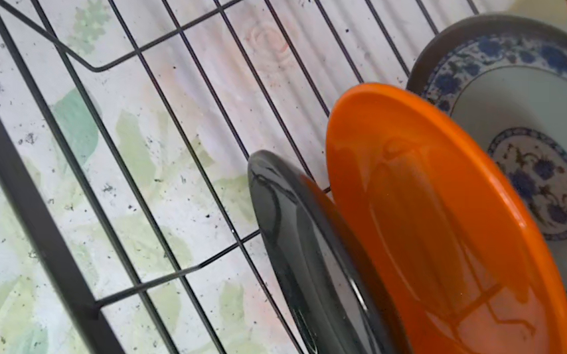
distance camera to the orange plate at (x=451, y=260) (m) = 0.181
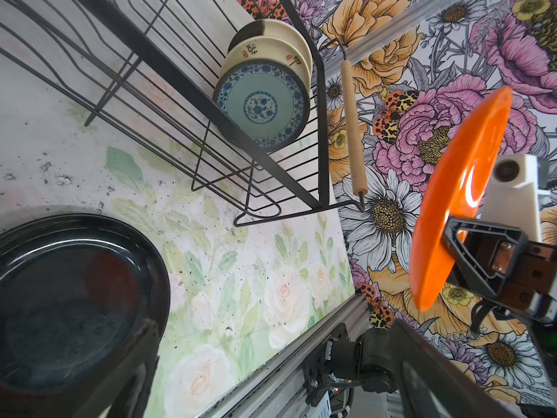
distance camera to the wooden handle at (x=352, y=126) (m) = 0.337
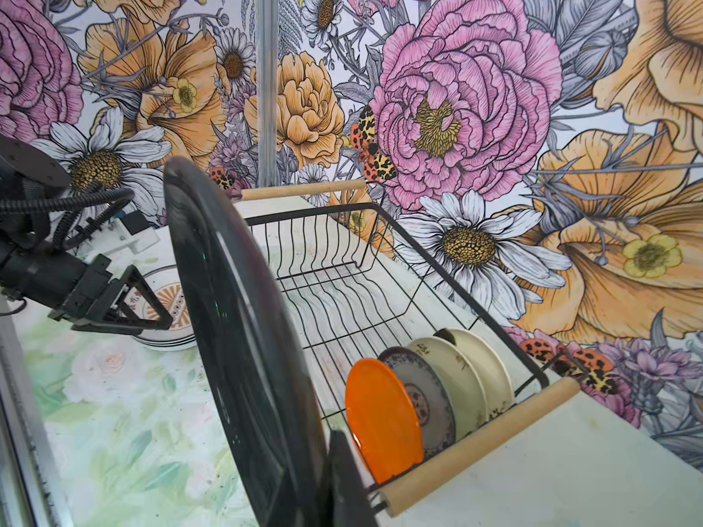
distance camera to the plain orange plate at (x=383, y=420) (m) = 0.372
